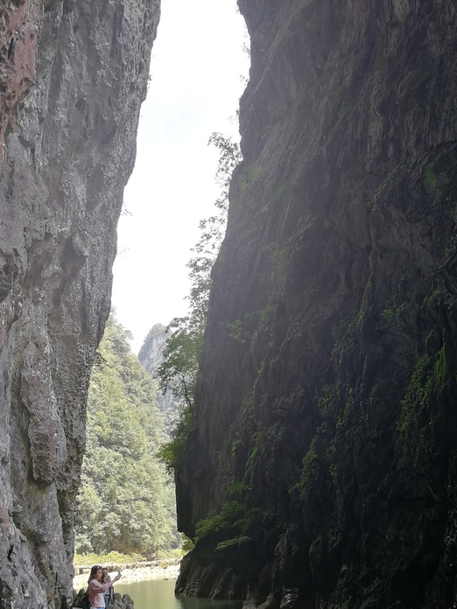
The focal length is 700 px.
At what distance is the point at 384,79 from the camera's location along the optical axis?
19990 millimetres

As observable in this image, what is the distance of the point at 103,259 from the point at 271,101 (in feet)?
52.8

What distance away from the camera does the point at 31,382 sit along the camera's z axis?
12.7m

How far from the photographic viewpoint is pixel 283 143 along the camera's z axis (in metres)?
29.1

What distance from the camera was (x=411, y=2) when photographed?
62.9 ft

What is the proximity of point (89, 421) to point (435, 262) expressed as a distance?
50015 millimetres

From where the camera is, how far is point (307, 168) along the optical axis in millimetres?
24780

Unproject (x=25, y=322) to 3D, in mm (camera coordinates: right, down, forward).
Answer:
(-3595, 320, 12531)

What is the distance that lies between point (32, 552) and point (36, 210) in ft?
20.3

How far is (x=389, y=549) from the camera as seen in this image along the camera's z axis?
54.7ft

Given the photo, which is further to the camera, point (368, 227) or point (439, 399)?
point (368, 227)

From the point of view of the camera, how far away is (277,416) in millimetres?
23716

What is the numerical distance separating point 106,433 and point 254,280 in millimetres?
36519

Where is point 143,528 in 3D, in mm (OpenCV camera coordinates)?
(-7101, 18736, 58286)

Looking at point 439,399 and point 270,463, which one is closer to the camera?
point 439,399

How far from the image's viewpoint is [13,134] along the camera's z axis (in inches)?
416

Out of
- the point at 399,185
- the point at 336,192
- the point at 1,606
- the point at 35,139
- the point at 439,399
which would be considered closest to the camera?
the point at 1,606

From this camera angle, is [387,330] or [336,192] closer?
[387,330]

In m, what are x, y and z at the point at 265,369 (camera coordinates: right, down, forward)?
(1.36, 2.37, 25.21)

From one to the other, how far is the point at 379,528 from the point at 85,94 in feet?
41.0

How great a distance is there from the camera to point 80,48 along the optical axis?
50.1 feet

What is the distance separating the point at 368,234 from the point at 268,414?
768 cm

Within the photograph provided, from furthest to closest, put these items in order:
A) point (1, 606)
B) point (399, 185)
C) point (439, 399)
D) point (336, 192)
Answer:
point (336, 192), point (399, 185), point (439, 399), point (1, 606)
